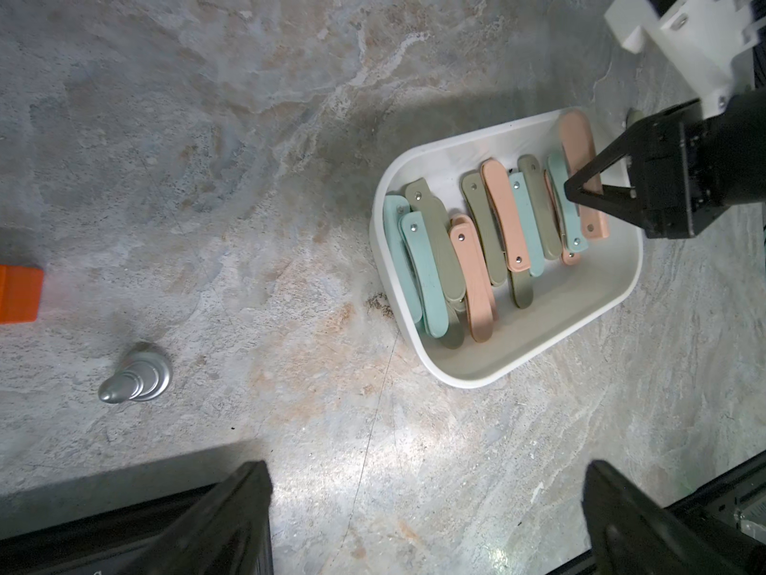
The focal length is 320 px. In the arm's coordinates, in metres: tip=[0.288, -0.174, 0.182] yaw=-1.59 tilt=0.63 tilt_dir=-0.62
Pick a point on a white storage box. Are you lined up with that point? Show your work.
White storage box: at (542, 343)
Where the gripper would land if lowered straight down: (339, 370)
Error right in the picture ≈ 0.145 m
Error up in the picture ≈ 0.019 m
Picture right, in the arm's axes = (cos(yaw), sin(yaw)) = (cos(-1.59), sin(-1.59)) = (-0.019, -1.000)
Picture up, in the arm's axes = (-sin(yaw), cos(yaw)) = (1.000, -0.019)
Move = error right × picture right + error up × picture up = 0.145 × (-0.019, -1.000) + 0.019 × (1.000, -0.019) = (0.016, -0.145) m
Goal = tip + move = (0.288, -0.174) + (0.016, -0.145) = (0.304, -0.319) m
Length of the move = √(0.016² + (-0.145)²) = 0.146 m
Lined up (within 0.02 m)? 0.146 ≥ 0.02, so no
